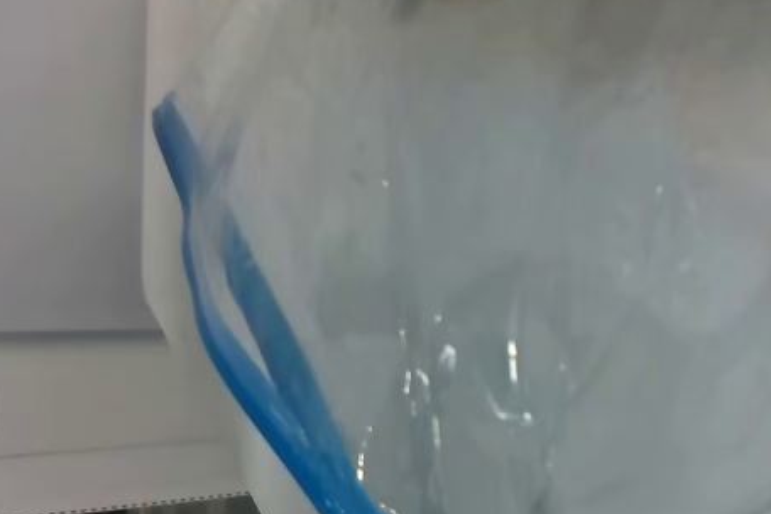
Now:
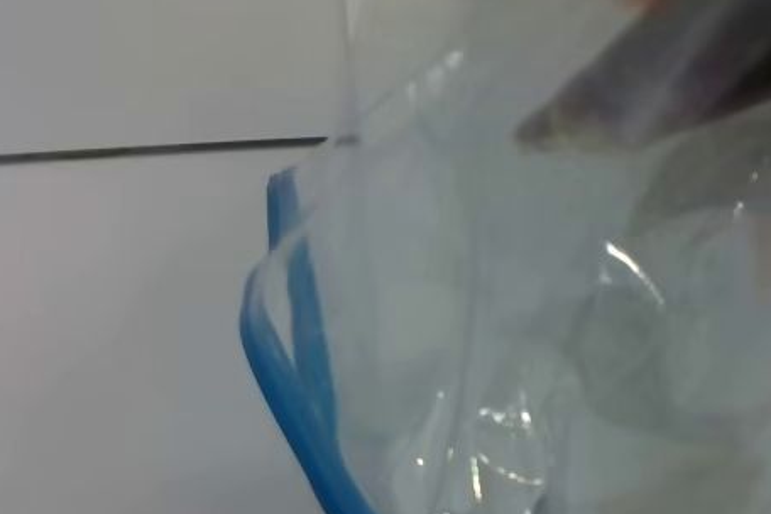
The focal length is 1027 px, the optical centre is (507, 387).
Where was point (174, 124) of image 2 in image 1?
out of view
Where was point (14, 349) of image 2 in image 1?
out of view
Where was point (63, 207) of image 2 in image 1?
out of view
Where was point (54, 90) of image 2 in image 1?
out of view
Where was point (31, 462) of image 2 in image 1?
out of view
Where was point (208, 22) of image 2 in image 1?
out of view
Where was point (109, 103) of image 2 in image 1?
out of view
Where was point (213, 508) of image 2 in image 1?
out of view
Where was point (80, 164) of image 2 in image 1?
out of view
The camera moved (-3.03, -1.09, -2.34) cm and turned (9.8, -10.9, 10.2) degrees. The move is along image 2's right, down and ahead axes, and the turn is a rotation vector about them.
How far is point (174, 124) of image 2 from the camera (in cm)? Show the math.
Match in image 1: out of view, so can't triangulate
Depth ≈ 74.4 cm
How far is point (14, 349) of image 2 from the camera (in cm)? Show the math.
Match in image 1: out of view, so can't triangulate
Depth ≈ 77.3 cm
